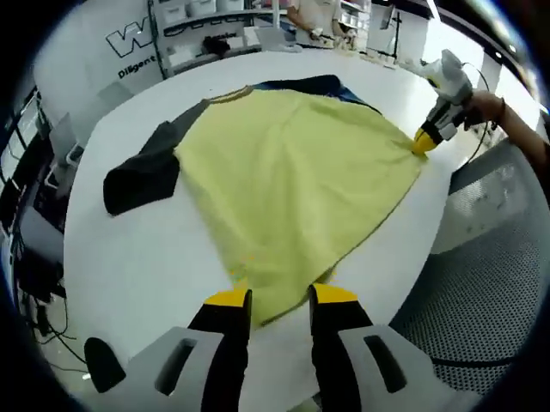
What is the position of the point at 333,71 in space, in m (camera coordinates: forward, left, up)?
(0.545, -0.211, 0.523)

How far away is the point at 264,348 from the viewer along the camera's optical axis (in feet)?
0.38

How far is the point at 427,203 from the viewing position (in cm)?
19.2

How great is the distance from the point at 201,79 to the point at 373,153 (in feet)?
2.18

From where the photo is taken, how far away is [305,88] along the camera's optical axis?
365 mm

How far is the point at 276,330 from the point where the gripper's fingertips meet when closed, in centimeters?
5.2

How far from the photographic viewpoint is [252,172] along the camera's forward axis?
218 millimetres

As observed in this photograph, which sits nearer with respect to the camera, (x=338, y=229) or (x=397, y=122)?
(x=338, y=229)

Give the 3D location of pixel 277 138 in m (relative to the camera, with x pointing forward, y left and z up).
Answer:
(0.256, 0.003, 0.099)

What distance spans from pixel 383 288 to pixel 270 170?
0.18 meters

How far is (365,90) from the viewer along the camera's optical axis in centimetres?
42.8

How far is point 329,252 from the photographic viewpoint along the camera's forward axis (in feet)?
0.52

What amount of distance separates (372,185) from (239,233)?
16.7 cm

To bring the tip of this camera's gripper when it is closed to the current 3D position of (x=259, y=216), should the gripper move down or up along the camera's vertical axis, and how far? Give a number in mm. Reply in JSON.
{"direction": "up", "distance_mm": 40}

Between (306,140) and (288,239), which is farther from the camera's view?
(306,140)

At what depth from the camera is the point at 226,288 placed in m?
0.15

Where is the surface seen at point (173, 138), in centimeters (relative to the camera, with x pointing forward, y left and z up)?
(27.1, 18.9, 12.1)

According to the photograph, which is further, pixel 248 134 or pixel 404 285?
pixel 248 134

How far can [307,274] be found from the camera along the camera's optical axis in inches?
5.83

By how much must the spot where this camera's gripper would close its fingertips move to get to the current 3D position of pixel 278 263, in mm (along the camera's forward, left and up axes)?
(31, -3, -1)

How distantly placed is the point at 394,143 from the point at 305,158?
6.93 inches

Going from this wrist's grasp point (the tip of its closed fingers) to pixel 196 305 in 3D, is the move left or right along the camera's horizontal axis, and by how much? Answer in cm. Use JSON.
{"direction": "left", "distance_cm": 7.2}

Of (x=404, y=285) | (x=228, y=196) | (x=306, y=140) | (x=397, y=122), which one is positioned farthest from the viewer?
(x=397, y=122)

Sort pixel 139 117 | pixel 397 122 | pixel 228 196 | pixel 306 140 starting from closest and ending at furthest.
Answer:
pixel 228 196, pixel 306 140, pixel 397 122, pixel 139 117

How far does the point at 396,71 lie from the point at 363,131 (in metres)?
1.23

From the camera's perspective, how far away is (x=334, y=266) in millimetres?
157

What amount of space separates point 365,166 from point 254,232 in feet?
0.56
